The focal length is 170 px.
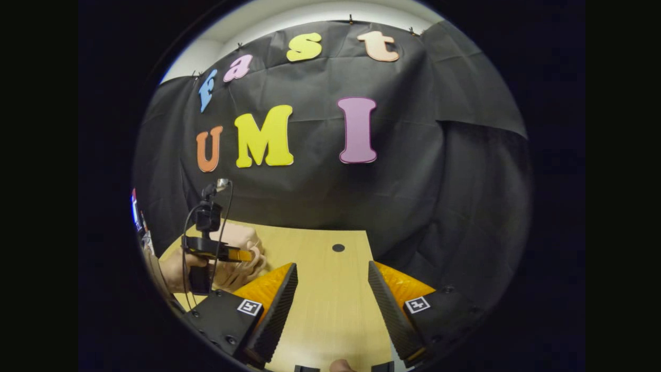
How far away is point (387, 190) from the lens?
0.801 m

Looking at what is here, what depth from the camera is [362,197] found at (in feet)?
2.666

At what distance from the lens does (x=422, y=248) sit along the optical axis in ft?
2.974

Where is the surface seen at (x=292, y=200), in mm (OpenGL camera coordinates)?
(-184, -74, -829)

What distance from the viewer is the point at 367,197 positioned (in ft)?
2.665

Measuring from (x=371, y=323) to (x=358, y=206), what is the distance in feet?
1.950

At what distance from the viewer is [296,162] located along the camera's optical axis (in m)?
0.777

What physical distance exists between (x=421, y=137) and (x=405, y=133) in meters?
0.094

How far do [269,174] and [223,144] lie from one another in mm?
347

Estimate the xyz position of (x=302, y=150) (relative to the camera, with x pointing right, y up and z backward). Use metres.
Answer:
(-0.124, 0.184, -0.761)

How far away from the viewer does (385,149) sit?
751 millimetres

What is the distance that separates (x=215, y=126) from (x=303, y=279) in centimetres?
97.9

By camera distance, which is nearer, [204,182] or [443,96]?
[443,96]

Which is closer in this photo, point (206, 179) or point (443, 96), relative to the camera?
point (443, 96)

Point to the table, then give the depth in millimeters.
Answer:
(332, 313), 376 millimeters

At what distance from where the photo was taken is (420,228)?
857 mm

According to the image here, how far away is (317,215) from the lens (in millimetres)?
848
